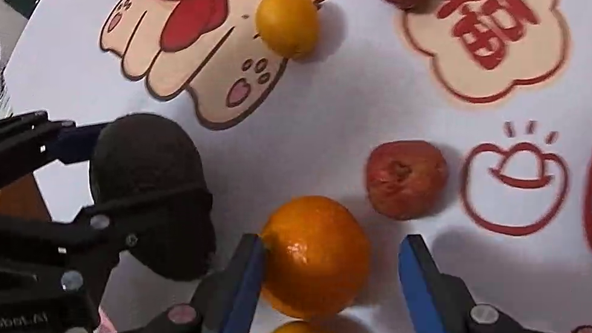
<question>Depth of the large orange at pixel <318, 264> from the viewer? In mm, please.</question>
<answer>119 millimeters</answer>
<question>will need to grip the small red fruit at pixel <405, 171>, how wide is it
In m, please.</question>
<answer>0.029 meters</answer>
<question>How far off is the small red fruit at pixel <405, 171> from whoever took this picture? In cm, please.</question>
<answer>12.5 centimeters</answer>
